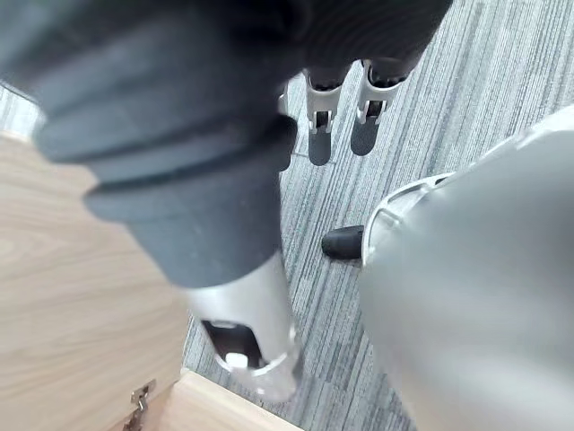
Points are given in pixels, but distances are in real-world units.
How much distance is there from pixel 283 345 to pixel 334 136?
587 mm

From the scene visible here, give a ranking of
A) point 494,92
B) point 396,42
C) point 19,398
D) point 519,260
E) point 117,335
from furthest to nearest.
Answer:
point 494,92 > point 117,335 > point 19,398 > point 519,260 > point 396,42

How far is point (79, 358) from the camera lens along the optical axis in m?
0.387

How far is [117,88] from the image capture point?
42 mm

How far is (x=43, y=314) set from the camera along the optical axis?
33.4 centimetres

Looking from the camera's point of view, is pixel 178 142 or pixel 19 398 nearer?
pixel 178 142

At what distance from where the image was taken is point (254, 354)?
8.0 centimetres

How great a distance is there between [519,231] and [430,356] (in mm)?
78

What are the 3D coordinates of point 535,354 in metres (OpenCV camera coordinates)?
(0.105, 0.052, 0.109)

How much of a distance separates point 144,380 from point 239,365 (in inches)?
22.07

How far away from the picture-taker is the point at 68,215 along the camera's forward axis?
13.75 inches

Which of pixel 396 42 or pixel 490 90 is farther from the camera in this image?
pixel 490 90

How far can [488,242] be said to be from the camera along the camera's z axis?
0.135m

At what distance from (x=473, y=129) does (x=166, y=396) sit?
2.777ft

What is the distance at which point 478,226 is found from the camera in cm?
14.1

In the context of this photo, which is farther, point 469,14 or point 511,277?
point 469,14

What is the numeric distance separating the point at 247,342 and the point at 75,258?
1.278 feet

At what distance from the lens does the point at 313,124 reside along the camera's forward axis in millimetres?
182

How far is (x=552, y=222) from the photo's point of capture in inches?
4.51

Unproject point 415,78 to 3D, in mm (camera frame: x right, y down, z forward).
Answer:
(286, -308, 569)

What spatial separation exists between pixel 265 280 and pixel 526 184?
13.7 cm

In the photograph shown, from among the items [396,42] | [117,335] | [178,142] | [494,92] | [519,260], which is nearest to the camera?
[178,142]

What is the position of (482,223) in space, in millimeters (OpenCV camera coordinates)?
(105, -1, 140)
